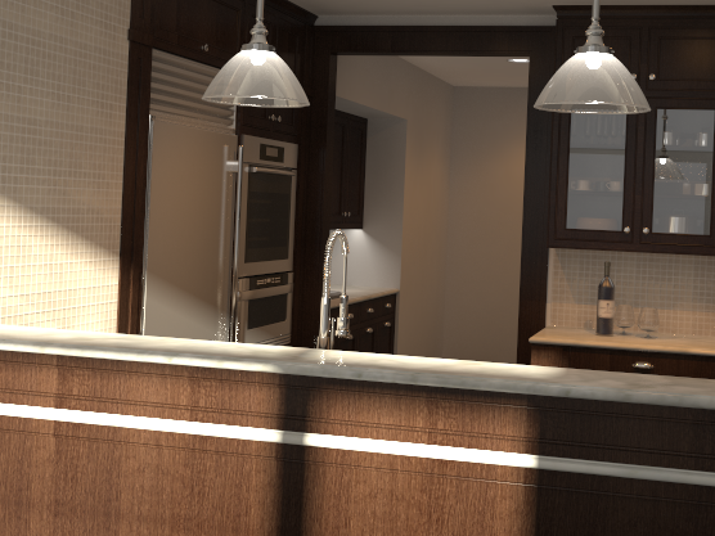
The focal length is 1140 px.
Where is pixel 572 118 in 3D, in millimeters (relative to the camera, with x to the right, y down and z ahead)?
(1109, -768, 5770)

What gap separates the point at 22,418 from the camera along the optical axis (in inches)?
130

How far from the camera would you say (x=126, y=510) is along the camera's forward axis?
3.22 m

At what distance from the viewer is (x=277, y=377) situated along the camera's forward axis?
3.06 meters

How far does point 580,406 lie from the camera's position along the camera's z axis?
2.83 meters

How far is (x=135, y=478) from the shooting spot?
3.21 m

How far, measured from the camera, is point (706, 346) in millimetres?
5424

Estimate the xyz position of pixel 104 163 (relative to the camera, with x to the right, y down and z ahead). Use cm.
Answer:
(-96, -40, 434)

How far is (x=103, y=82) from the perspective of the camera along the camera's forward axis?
14.1 feet

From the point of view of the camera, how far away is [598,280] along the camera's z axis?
6.05m

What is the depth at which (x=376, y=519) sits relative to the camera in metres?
3.01

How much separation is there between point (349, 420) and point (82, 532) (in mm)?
854

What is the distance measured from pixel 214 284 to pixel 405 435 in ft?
8.38

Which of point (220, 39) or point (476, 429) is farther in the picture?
point (220, 39)

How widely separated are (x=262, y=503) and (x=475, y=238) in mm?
6902

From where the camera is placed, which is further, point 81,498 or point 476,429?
point 81,498

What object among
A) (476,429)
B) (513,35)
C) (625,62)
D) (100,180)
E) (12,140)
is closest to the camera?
(476,429)

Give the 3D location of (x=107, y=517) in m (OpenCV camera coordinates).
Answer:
(-0.69, 0.69, 3.24)

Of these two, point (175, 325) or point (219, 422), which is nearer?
point (219, 422)

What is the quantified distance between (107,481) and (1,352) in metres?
0.48

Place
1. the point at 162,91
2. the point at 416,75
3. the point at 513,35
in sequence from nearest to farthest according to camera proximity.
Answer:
the point at 162,91 → the point at 513,35 → the point at 416,75

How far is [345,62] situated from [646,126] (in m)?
2.04

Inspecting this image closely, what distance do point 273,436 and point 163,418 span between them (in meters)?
0.33
